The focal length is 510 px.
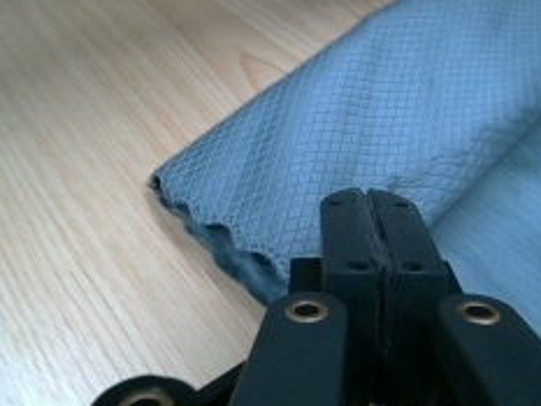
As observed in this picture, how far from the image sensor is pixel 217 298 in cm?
12.2

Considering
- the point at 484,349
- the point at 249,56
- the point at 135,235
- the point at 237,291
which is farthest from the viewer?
the point at 249,56

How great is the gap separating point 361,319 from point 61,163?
112 millimetres

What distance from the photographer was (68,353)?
0.394 ft

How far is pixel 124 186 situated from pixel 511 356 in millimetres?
116

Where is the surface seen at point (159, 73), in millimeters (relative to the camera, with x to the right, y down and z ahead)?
(-37, -44, 176)

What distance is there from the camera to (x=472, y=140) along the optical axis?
132 millimetres

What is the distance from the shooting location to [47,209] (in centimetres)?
14.5

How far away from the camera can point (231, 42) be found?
18.4 cm

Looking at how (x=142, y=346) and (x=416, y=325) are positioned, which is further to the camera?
(x=142, y=346)

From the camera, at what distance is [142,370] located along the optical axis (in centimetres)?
11.6

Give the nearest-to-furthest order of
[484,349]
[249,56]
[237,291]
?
[484,349], [237,291], [249,56]

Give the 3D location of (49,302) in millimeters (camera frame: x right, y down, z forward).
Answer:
(-54, 25, 128)

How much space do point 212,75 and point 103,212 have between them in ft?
0.200

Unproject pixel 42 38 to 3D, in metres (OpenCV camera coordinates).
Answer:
(-0.081, -0.059, 0.191)

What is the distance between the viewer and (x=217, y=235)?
0.119m

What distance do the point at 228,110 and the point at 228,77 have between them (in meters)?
0.015

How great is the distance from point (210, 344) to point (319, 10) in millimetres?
135

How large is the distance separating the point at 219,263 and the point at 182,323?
0.056ft

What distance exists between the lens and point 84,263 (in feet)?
0.439

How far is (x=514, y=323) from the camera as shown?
66 mm

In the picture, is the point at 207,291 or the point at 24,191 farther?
the point at 24,191
